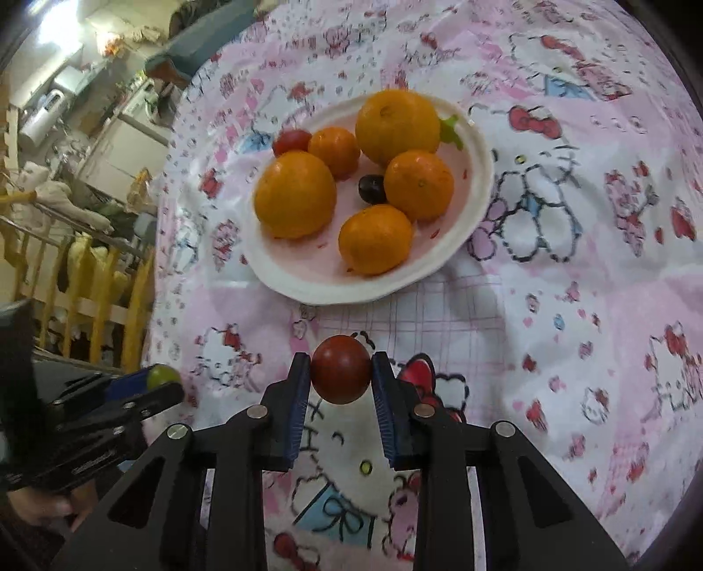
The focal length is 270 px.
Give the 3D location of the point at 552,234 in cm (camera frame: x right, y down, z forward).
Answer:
(11.7, -3.2, 11.4)

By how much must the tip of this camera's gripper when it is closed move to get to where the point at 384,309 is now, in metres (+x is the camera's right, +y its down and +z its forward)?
(0.025, -0.026, 0.033)

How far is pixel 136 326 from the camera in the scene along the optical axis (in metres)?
1.112

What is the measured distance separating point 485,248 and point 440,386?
0.079 m

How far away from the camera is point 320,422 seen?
0.156 metres

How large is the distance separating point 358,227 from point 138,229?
2.042 meters

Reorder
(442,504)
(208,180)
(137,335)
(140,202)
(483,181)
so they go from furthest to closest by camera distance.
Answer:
(140,202) > (137,335) > (208,180) > (483,181) > (442,504)

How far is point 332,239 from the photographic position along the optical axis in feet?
0.649

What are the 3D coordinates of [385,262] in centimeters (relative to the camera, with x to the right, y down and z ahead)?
(2.4, -1.7, 14.6)

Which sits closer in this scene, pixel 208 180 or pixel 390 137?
pixel 390 137

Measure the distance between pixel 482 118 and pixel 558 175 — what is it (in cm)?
7.6

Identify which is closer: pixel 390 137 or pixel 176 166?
pixel 390 137

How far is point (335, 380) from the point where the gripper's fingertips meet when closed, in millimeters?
18

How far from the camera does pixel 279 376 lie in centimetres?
18.4

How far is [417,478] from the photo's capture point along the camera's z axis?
4.61 inches

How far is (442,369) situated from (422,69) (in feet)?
0.903

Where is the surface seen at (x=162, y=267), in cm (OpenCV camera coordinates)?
(-28.8, -4.0, 36.9)

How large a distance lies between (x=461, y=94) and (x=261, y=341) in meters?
0.263

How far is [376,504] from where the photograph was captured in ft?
0.390

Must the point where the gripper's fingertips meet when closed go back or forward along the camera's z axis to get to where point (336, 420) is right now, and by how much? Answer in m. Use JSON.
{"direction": "forward", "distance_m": 0.023}

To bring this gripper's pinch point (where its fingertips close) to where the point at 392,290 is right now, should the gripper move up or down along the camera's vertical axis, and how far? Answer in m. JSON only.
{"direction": "up", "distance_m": 0.037}

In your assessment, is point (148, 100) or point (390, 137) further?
point (148, 100)

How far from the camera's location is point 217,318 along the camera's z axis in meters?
0.225

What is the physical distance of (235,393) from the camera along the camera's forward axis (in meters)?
0.194

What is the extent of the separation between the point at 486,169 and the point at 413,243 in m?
0.066

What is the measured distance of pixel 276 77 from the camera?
296 millimetres

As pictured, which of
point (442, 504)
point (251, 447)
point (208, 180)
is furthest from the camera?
point (208, 180)
